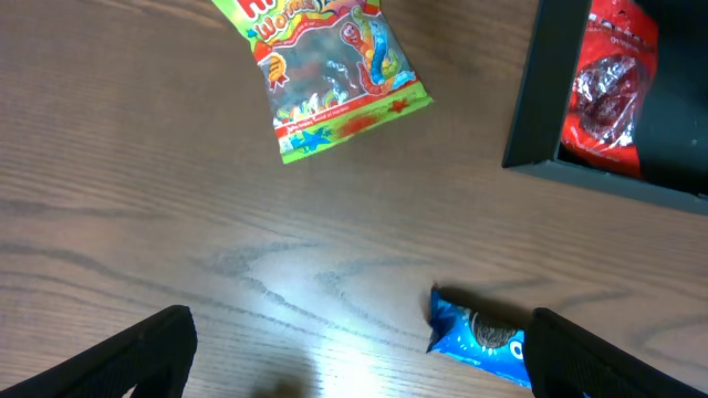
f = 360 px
If I drag the Haribo packet at (343, 83) straight away from the blue Oreo pack, which way does it move in the image, right or left? Return JSON.
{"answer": "left"}
Suppose a camera move to centre the blue Oreo pack is too large. Which side of centre will the blue Oreo pack end up on, right or left? Return JSON.
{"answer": "left"}
